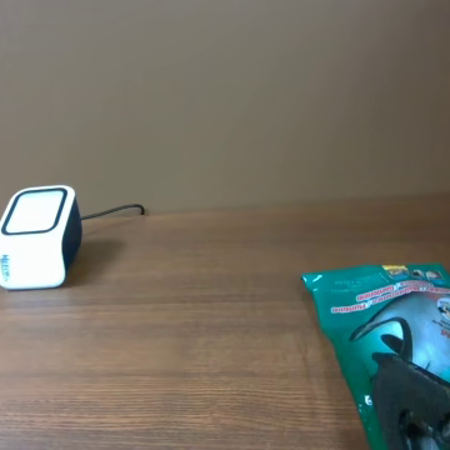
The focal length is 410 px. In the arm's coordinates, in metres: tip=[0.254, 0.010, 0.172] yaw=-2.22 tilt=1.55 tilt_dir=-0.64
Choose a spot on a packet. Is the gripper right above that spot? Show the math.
Packet: at (433, 326)
Spot straight below the gripper: below the image
Error right in the image ≈ 0.185 m
Error up in the image ≈ 0.184 m
Image right, in the arm's axes = (cos(yaw), sin(yaw)) = (cos(-2.22), sin(-2.22)) = (-0.605, -0.797)
Image up, in the arm's axes = (-sin(yaw), cos(yaw)) = (0.797, -0.605)
Move = error right × image right + error up × image up = 0.185 × (-0.605, -0.797) + 0.184 × (0.797, -0.605) = (0.035, -0.259) m
Target = tip + move = (0.254, 0.010) + (0.035, -0.259) = (0.289, -0.249) m
Length of the move = √(0.035² + (-0.259)²) = 0.261 m
Lined up (within 0.02 m)? 0.261 ≥ 0.02, so no
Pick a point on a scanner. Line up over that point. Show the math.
Scanner: at (36, 238)
Spot straight below the gripper: below the image
Error right in the image ≈ -0.181 m
Error up in the image ≈ 0.341 m
Image right, in the arm's axes = (cos(yaw), sin(yaw)) = (cos(-2.22), sin(-2.22)) = (-0.605, -0.797)
Image up, in the arm's axes = (-sin(yaw), cos(yaw)) = (0.797, -0.605)
Move = error right × image right + error up × image up = -0.181 × (-0.605, -0.797) + 0.341 × (0.797, -0.605) = (0.381, -0.062) m
Target = tip + move = (0.254, 0.010) + (0.381, -0.062) = (0.635, -0.052) m
Length of the move = √(0.381² + (-0.062)²) = 0.386 m
Lined up to begin with (within 0.02 m)? 0.386 ≥ 0.02, so no
